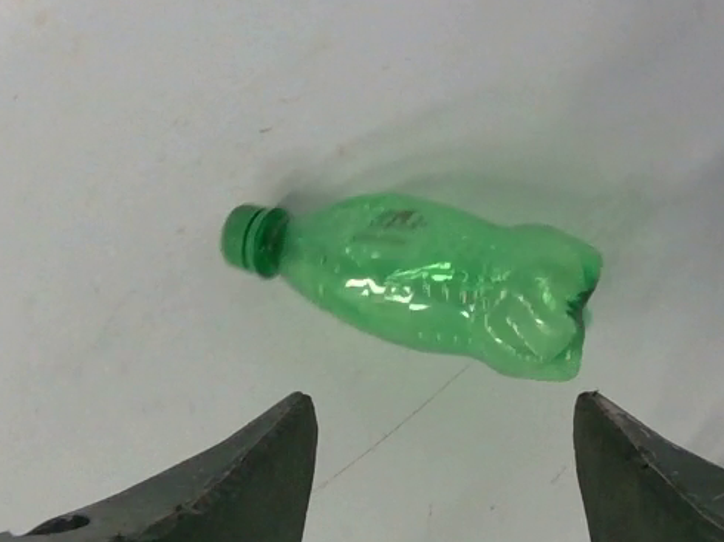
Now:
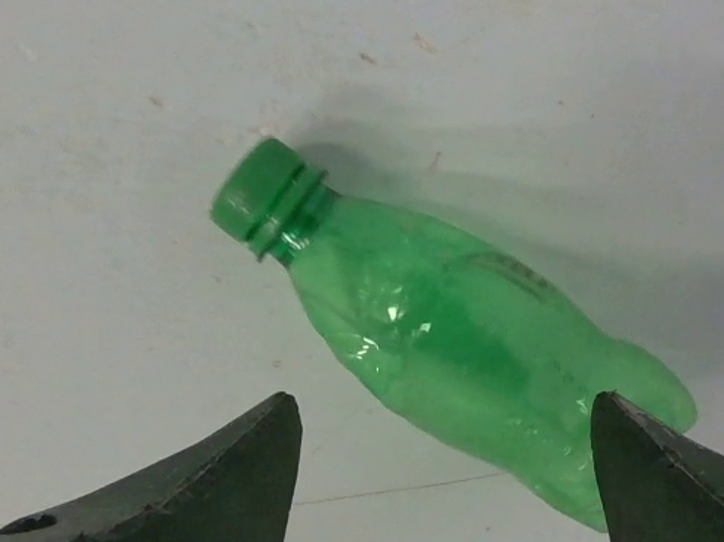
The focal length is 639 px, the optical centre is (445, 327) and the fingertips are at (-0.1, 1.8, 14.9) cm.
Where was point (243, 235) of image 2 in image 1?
[243, 263]
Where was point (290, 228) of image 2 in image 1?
[264, 246]
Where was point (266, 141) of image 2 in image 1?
[238, 207]
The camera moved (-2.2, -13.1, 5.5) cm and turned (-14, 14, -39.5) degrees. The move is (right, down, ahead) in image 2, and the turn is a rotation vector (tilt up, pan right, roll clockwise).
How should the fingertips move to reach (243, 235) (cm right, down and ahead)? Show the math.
Same point in image 1: (243, 263)
Lens distortion: small
Corrected for the turn = (243, 263) rotated by (14, -14, 39.5) degrees = (207, -105)
Shift in y = -105 − 235 = -340 px
Pixels from centre = -105 − 327 = -432 px
Depth = (focal length × move down − pixels from centre × move ahead) / shift = (639 × (-13.1) − (-432) × 5.5) / (-340) = (-8370.9 − (-2376)) / (-340) = -5994.9 / (-340) = 17.6 cm
Right of the camera = (x − centre x) × depth / focal length = (243 − 445) × 17.6 / 639 = -5.6 cm
Down from the camera = (y − centre y) × depth / focal length = (235 − 327) × 17.6 / 639 = -2.5 cm
Offset = (right, down, depth) − fingertips = (-5.6, -2.5, 17.6) − (-0.1, 1.8, 14.9) = (-5.5, -4.3, 2.7) cm
Between the fingers? no
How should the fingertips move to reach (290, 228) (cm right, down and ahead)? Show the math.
Same point in image 1: (264, 246)
Lens distortion: small
Corrected for the turn = (264, 246) rotated by (14, -14, 39.5) degrees = (240, -102)
Shift in y = -102 − 228 = -330 px
Pixels from centre = -102 − 327 = -429 px
Depth = (focal length × move down − pixels from centre × move ahead) / shift = (639 × (-13.1) − (-429) × 5.5) / (-330) = (-8370.9 − (-2359.5)) / (-330) = -6011.4 / (-330) = 18.2 cm
Right of the camera = (x − centre x) × depth / focal length = (290 − 445) × 18.2 / 639 = -4.4 cm
Down from the camera = (y − centre y) × depth / focal length = (228 − 327) × 18.2 / 639 = -2.8 cm
Offset = (right, down, depth) − fingertips = (-4.4, -2.8, 18.2) − (-0.1, 1.8, 14.9) = (-4.3, -4.6, 3.3) cm
Between the fingers? no
